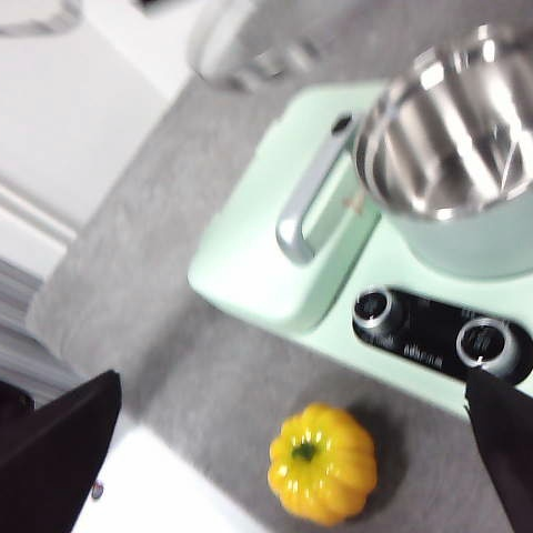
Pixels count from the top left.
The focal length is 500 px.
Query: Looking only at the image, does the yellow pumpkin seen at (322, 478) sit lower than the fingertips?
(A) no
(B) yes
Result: B
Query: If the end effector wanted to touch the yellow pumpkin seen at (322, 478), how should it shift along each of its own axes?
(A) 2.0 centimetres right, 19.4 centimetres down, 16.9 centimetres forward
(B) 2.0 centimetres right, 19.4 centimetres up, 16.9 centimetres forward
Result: A
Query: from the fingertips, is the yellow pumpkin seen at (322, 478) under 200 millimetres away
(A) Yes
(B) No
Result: B
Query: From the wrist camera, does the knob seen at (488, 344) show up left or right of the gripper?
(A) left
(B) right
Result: B
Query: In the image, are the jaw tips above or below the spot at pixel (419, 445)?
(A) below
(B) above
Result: B
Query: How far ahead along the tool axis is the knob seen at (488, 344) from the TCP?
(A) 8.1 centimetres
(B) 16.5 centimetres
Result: B
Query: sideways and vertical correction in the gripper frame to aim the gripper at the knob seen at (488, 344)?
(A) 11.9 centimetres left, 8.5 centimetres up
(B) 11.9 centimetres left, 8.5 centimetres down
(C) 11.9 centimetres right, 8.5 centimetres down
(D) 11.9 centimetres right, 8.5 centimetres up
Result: C
